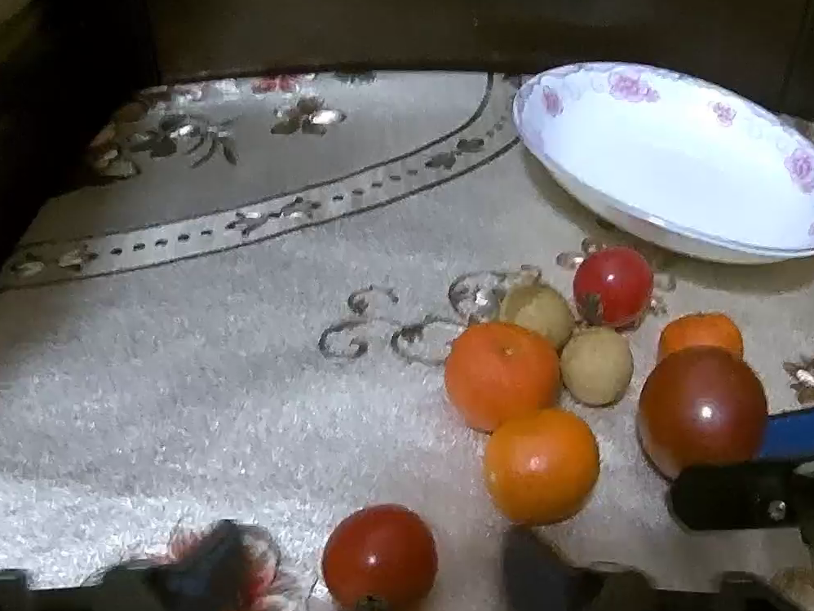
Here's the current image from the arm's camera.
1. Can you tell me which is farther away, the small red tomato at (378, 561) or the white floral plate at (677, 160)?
the white floral plate
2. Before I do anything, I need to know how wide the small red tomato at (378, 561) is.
approximately 2.8 centimeters
